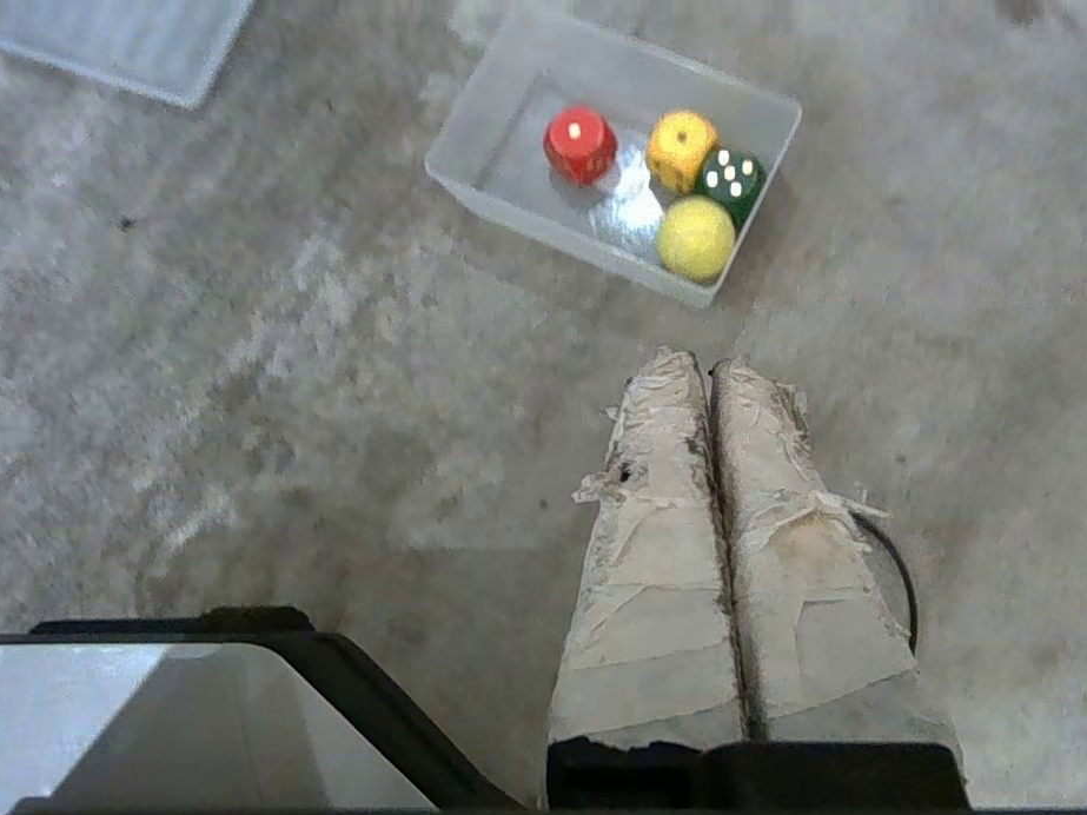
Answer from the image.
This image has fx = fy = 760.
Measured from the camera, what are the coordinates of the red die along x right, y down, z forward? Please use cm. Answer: (-5.3, -24.7, 64.9)
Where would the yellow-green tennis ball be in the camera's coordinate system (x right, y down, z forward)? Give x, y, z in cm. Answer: (4.9, -15.8, 62.0)
